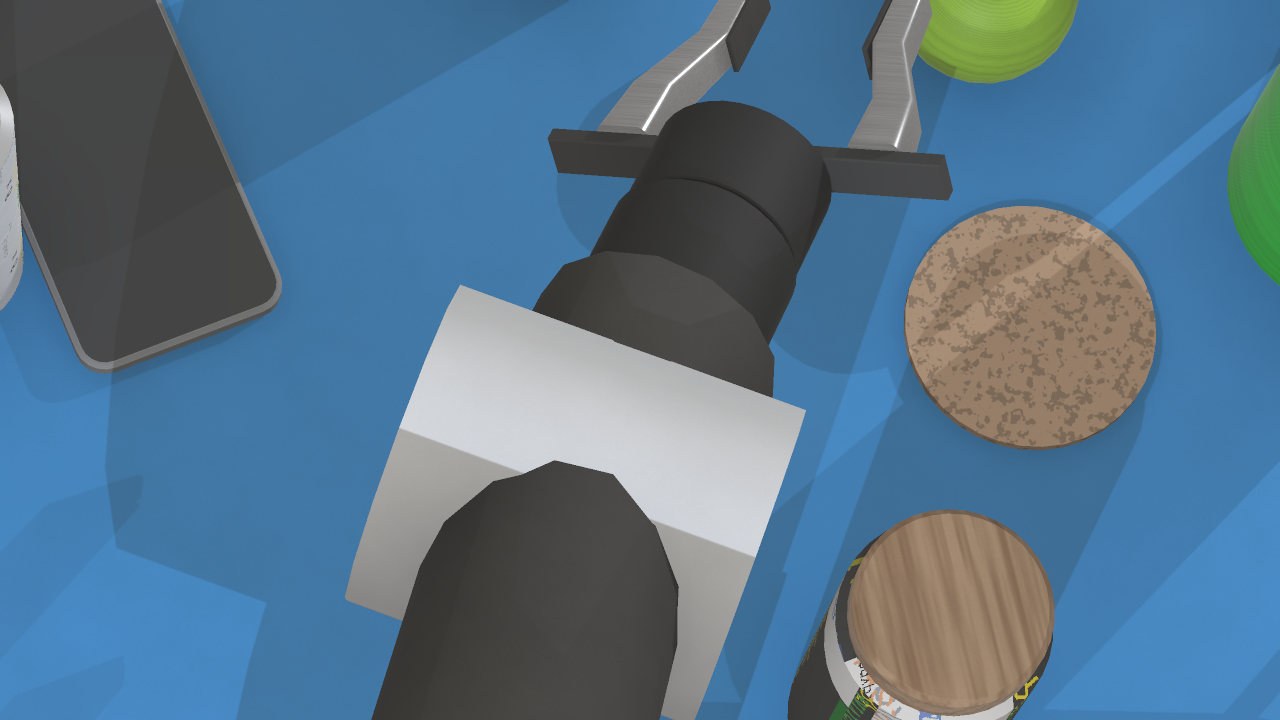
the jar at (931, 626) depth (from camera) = 1.5 m
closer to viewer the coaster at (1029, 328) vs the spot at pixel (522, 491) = The spot at pixel (522, 491)
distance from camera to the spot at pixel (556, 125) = 1.7 m
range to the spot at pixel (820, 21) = 1.7 m
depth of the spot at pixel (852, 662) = 1.5 m
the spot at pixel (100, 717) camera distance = 1.6 m
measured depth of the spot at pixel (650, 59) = 1.7 m
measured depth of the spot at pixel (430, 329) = 1.7 m
